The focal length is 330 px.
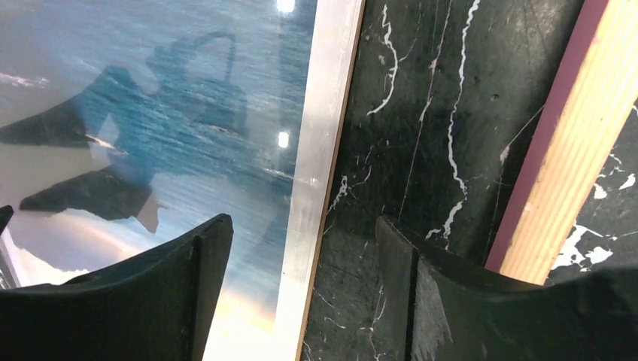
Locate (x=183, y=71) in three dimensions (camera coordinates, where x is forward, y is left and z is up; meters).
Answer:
(0.154, 0.064, 0.053)

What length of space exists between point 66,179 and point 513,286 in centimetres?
27.1

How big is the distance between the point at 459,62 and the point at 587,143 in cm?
4.7

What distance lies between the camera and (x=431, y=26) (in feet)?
0.369

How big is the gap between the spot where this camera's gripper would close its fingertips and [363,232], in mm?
31

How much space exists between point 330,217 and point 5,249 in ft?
1.158

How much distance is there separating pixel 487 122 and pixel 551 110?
0.020 meters

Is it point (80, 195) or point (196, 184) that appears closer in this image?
point (196, 184)

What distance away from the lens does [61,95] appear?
19.2 cm

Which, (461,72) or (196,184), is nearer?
(461,72)

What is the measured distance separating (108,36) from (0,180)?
0.653 feet

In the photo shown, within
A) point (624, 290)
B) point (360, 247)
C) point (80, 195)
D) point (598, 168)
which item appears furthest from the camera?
point (80, 195)

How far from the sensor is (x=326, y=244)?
168 mm

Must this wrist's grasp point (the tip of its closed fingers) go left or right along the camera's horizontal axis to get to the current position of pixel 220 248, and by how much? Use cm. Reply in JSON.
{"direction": "left", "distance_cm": 3.2}

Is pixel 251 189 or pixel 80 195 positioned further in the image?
pixel 80 195

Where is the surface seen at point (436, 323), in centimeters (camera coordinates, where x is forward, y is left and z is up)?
(7.7, -2.8, -3.3)

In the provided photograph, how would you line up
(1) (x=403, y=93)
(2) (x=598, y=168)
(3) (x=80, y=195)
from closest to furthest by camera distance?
(2) (x=598, y=168)
(1) (x=403, y=93)
(3) (x=80, y=195)

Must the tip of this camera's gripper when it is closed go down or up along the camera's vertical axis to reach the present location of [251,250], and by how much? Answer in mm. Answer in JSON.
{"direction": "down", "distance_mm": 20}

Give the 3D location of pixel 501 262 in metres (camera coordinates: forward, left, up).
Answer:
(0.117, -0.066, -0.029)

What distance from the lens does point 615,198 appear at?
114 mm

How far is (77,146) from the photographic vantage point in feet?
0.676

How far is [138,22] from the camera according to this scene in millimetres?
152

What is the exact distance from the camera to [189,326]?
9.9cm

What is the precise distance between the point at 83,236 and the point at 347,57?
247mm

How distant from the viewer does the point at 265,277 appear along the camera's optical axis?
190mm

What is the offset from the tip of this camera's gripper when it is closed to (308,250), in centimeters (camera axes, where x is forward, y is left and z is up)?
(2.0, -0.2, -1.7)

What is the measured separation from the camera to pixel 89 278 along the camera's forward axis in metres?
0.074
